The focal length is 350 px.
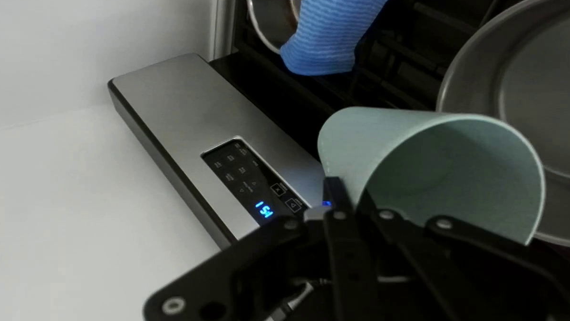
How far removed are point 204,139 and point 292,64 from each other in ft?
0.53

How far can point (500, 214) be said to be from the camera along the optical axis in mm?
174

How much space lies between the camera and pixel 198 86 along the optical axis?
576mm

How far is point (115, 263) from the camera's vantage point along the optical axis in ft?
1.45

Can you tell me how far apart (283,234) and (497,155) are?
0.397 feet

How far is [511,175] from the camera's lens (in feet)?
0.55

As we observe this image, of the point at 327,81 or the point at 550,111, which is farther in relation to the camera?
the point at 327,81

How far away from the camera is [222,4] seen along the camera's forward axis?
67.7cm

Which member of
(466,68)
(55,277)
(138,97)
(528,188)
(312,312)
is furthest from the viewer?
(138,97)

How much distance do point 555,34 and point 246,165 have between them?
351 millimetres

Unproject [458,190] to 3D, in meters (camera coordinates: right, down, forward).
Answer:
(0.099, 0.017, 0.200)

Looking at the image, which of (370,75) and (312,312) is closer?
(312,312)

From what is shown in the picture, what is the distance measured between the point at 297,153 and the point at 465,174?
31.7cm

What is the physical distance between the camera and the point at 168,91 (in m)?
0.56

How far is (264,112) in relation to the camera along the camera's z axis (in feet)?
1.91

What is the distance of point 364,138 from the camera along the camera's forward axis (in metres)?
0.17

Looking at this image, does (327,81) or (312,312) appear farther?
(327,81)

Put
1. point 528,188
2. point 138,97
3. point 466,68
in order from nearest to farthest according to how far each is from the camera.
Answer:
point 528,188, point 466,68, point 138,97

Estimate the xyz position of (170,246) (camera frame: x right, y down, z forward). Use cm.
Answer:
(-15.3, 11.5, 46.4)

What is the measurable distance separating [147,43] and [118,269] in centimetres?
41.1

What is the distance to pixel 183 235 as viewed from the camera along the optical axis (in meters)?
0.48

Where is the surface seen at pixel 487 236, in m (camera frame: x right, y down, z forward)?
(0.066, 0.025, 0.114)

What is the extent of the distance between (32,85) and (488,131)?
0.65 m
